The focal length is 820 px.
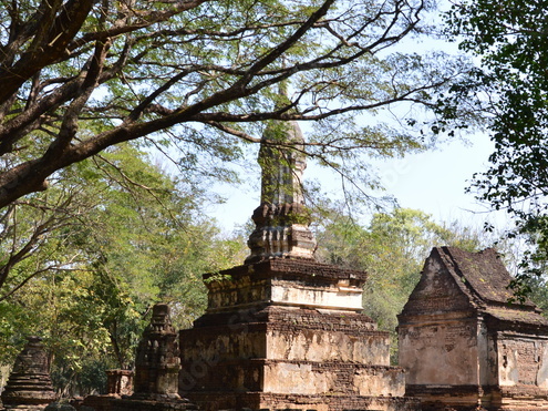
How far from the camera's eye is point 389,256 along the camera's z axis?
42.3 metres

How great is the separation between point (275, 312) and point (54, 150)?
702cm

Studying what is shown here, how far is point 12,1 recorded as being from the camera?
10.7 meters

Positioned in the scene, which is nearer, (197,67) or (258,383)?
(197,67)

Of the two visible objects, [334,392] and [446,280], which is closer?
[334,392]

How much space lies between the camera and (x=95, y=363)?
4058cm

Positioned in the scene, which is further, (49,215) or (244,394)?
(49,215)

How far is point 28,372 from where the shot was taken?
720 inches

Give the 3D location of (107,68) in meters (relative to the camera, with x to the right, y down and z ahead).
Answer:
(-2.41, -1.99, 11.83)

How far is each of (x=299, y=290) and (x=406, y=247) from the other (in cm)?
3091

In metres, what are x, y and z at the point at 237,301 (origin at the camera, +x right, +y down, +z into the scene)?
(-0.81, 2.12, 18.07)

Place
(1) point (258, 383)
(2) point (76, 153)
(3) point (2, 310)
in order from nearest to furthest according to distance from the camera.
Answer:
1. (2) point (76, 153)
2. (1) point (258, 383)
3. (3) point (2, 310)

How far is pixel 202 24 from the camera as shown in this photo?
12137mm

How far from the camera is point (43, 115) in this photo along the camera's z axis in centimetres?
1274

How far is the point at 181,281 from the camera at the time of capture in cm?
3830

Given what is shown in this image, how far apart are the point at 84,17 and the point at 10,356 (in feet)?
92.8

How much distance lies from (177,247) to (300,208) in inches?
113

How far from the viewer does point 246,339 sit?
16684 mm

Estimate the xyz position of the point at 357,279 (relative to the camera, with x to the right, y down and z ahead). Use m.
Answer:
(1.89, 1.68, 18.56)

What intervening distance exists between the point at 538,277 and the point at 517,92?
292cm

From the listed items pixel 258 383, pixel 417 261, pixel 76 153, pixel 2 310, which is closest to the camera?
pixel 76 153

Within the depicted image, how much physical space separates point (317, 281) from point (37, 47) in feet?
32.1

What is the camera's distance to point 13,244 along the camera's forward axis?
21207mm
